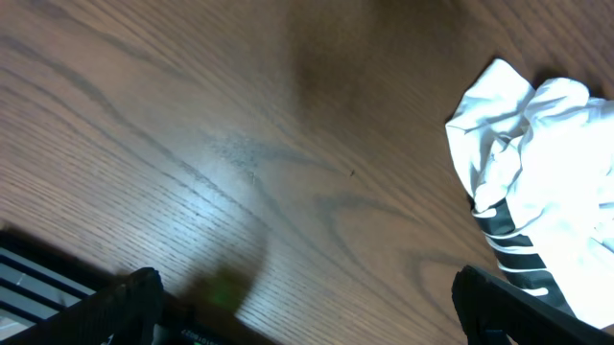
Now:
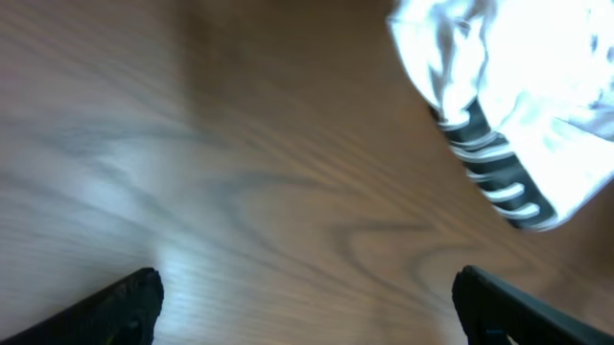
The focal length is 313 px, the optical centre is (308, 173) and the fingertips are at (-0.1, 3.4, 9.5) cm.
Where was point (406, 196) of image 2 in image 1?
[477, 239]
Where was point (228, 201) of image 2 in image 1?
[329, 214]
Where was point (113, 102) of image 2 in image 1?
[258, 125]
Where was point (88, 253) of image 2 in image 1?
[224, 234]
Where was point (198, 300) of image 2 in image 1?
[289, 290]
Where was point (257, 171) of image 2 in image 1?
[356, 194]
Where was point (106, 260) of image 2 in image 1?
[234, 242]
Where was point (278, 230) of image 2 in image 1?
[363, 246]
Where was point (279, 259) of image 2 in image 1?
[359, 271]
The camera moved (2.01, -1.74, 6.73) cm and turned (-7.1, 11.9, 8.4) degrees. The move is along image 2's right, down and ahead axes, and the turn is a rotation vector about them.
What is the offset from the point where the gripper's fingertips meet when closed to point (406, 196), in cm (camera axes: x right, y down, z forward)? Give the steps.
Match in image 1: (477, 239)
Lens distortion: small
Without the rotation = (477, 239) rotated by (7.1, -11.9, -8.4) degrees = (403, 177)
Shift in y = 177 - 196 = -19 px
Pixels from centre = 177 - 173 = 4 px
Depth = (focal length * move down - pixels from centre * move ahead) / shift = (313 * (-1.74) - 4 * 6.73) / (-19) = (-544.62 - 26.92) / (-19) = -571.54 / (-19) = 30.1 cm
Right of the camera = (x - centre x) * depth / focal length = (406 - 308) * 30.1 / 313 = 9.4 cm
Down from the camera = (y - centre y) * depth / focal length = (196 - 173) * 30.1 / 313 = 2.2 cm
From the fingertips = (right, down, depth) - fingertips = (9.4, 2.2, 30.1) - (-0.1, 3.4, 9.5) = (9.5, -1.2, 20.6) cm
Between the fingers? no
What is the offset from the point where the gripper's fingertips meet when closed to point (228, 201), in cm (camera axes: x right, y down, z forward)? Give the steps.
Match in image 1: (329, 214)
Lens distortion: small
Without the rotation = (329, 214) rotated by (7.1, -11.9, -8.4) degrees = (267, 176)
Shift in x = 267 - 228 = 39 px
Pixels from centre = 267 - 308 = -41 px
Depth = (focal length * move right - pixels from centre * move ahead) / shift = (313 * 2.01 - (-41) * 6.73) / 39 = (629.13 - (-275.93)) / 39 = 905.06 / 39 = 23.2 cm
Right of the camera = (x - centre x) * depth / focal length = (228 - 308) * 23.2 / 313 = -5.9 cm
Down from the camera = (y - centre y) * depth / focal length = (201 - 173) * 23.2 / 313 = 2.1 cm
From the fingertips = (right, down, depth) - fingertips = (-5.9, 2.1, 23.2) - (-0.1, 3.4, 9.5) = (-5.8, -1.3, 13.7) cm
Between the fingers? no
